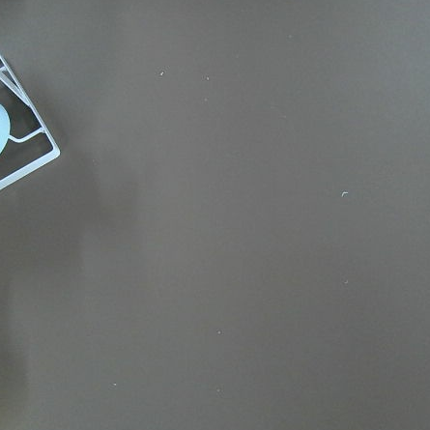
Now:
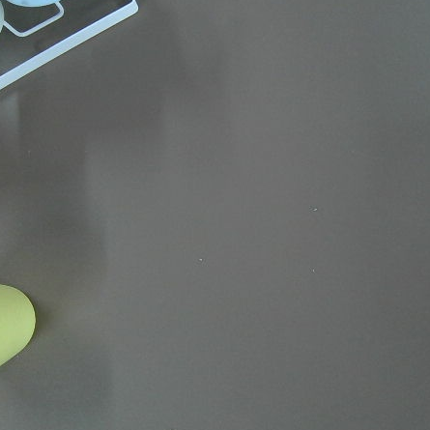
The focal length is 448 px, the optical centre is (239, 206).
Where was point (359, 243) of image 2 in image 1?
[214, 411]
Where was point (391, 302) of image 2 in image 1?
out of view
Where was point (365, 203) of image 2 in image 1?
[224, 372]
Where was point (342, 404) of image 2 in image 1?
out of view
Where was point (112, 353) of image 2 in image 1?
out of view
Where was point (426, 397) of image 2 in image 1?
out of view
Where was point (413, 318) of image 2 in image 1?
out of view
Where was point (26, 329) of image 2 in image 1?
out of view
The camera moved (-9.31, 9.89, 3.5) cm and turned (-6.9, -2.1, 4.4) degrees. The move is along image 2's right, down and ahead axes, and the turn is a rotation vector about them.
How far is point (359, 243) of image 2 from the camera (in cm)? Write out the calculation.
Match in image 1: (214, 411)
Lens distortion: small
Without the rotation = (214, 411) rotated by (6.9, 2.1, -4.4) degrees = (244, 349)
Disparity in x = 244 - 359 = -115 px
Pixels from centre = 244 - 239 = 5 px
Depth = (focal length × move right - pixels from centre × move ahead) / disparity = (448 × (-9.31) - 5 × 3.5) / (-115) = (-4170.88 - 17.5) / (-115) = -4188.38 / (-115) = 36.4 cm
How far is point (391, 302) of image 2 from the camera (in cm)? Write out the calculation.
Match in image 1: out of view, so can't triangulate
Depth by eye ≈ 36.0 cm
